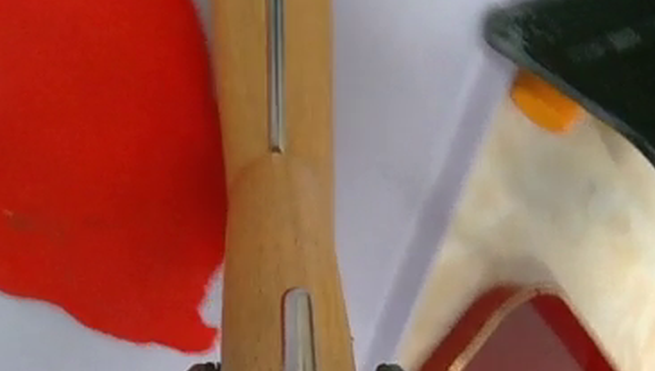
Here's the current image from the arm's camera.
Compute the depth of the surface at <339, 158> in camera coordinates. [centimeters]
Looks like 26.4 centimeters.
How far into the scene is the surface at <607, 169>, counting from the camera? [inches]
Approximately 13.9 inches.
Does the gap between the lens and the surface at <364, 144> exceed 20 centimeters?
yes
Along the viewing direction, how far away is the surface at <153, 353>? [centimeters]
It's about 24.5 centimeters away.
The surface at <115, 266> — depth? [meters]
Approximately 0.226 meters.
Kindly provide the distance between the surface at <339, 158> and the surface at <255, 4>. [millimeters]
About 80 millimeters.
